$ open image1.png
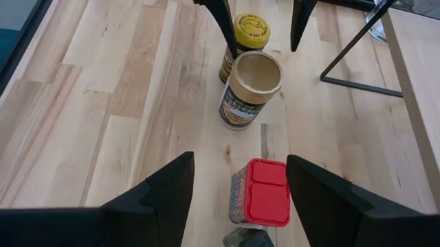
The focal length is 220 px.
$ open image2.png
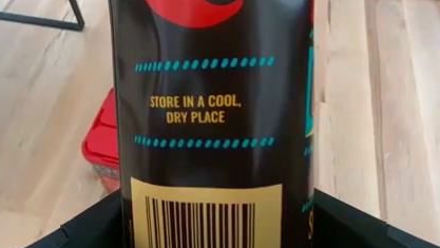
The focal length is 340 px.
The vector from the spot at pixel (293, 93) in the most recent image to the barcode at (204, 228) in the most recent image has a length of 0.032 m.
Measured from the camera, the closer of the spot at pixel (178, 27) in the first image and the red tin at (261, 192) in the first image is the red tin at (261, 192) in the first image.
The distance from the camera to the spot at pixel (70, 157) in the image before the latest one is 0.282 m.
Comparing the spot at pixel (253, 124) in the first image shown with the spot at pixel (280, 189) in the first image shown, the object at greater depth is the spot at pixel (253, 124) in the first image shown.
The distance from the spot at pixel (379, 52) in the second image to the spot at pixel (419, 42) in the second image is 0.050 m.
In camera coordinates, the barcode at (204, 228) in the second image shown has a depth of 0.068 m.
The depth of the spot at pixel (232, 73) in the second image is 0.065 m.
